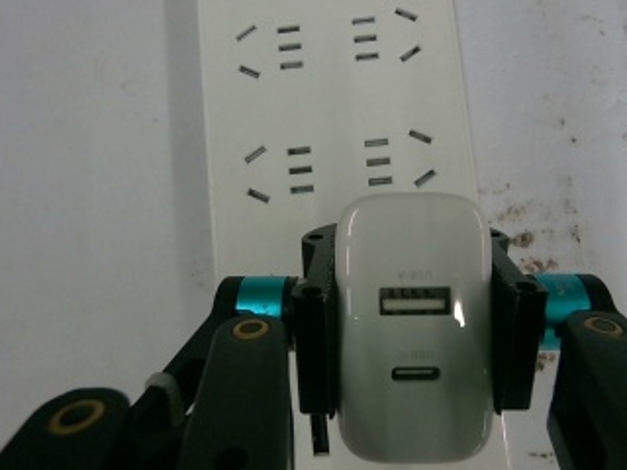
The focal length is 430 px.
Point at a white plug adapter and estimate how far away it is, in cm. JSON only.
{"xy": [412, 237], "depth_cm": 8.5}
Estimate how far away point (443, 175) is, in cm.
13.5
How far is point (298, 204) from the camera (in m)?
0.136
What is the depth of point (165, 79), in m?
0.171
